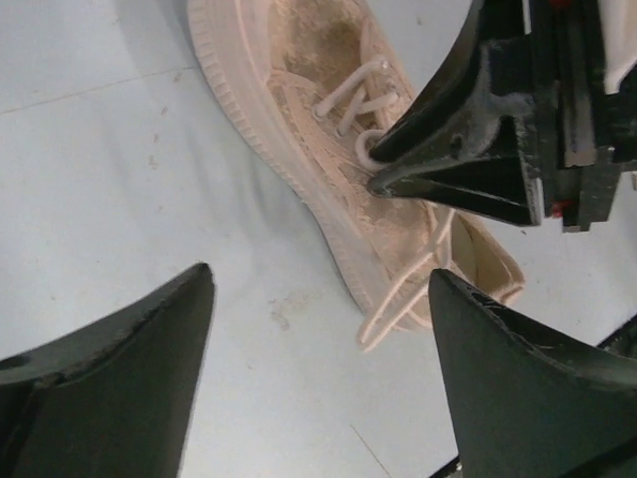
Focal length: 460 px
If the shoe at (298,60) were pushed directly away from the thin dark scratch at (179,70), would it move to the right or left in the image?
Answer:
Right
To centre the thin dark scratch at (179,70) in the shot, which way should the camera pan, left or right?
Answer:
Left
